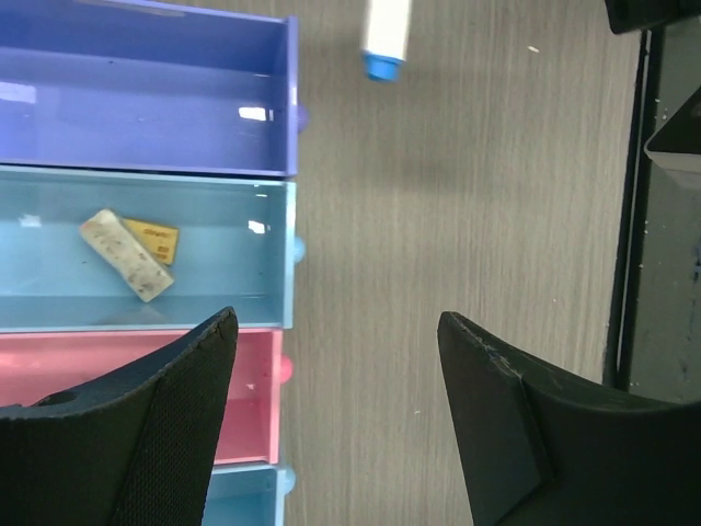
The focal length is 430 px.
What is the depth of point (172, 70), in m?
0.254
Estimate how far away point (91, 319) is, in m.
0.211
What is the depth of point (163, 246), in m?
0.253
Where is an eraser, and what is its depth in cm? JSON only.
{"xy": [103, 230], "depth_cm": 23.1}
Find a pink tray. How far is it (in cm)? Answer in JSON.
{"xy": [45, 364], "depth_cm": 25.8}
